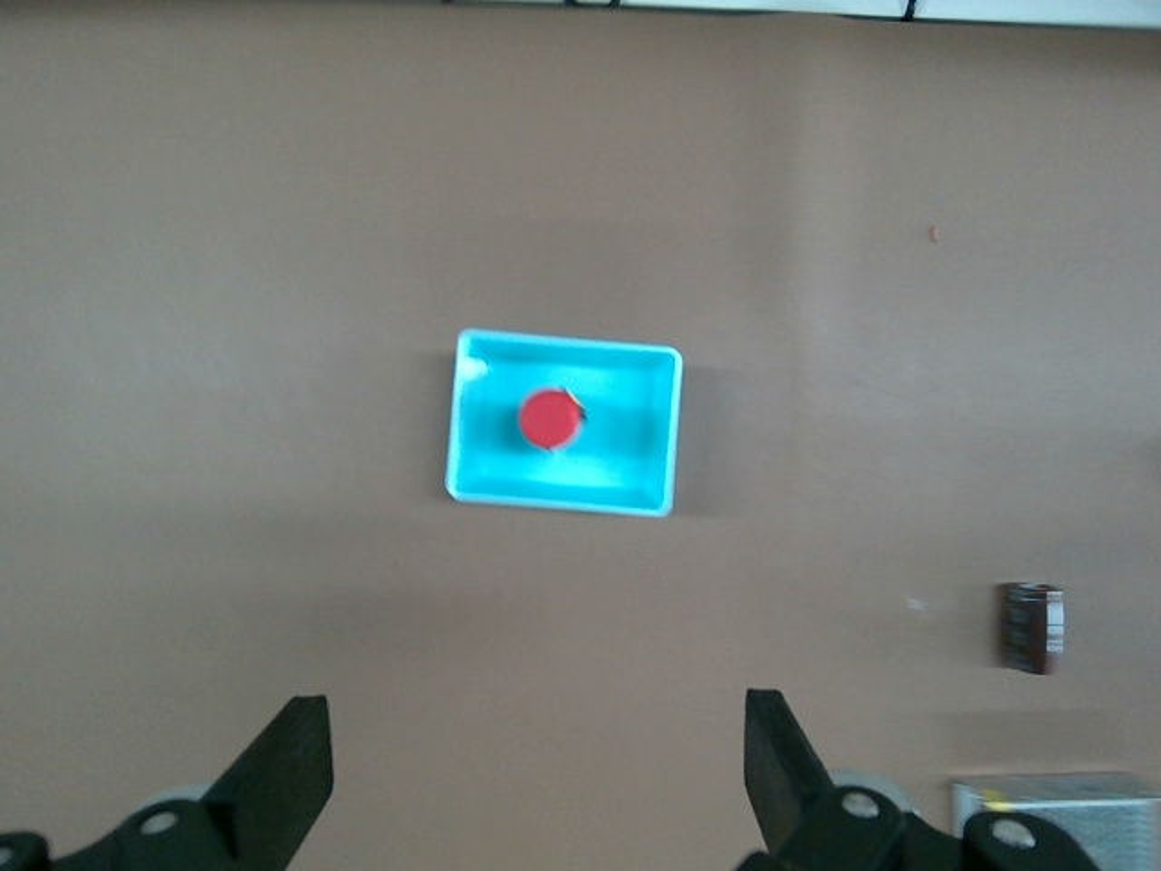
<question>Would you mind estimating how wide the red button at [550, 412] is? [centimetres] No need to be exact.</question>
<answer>Around 4 centimetres across.</answer>
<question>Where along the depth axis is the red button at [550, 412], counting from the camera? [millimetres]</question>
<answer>It's roughly 444 millimetres from the lens.</answer>
